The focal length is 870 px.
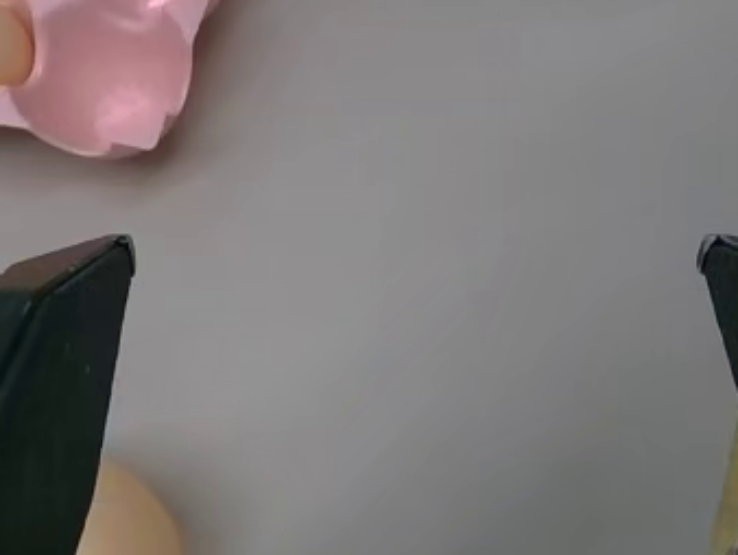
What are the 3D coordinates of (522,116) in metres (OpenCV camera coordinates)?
(0.045, -0.047, 0.249)

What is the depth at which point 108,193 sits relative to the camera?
240mm

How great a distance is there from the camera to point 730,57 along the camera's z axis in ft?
0.85

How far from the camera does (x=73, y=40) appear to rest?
0.24 metres

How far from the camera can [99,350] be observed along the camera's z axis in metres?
0.09

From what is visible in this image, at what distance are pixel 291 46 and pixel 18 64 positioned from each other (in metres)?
0.08

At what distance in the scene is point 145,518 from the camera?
0.17m

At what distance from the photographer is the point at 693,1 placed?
0.27m

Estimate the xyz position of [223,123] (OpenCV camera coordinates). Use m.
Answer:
(-0.043, -0.046, 0.251)

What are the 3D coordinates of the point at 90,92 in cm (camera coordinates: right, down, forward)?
(-8.0, -5.3, 24.2)

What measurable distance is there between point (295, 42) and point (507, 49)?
66 mm

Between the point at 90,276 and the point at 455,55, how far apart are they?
196mm

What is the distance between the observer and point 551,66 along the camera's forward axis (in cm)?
25.8

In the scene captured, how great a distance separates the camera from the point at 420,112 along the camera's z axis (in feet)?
0.82

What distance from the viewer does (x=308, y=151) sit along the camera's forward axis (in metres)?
0.24
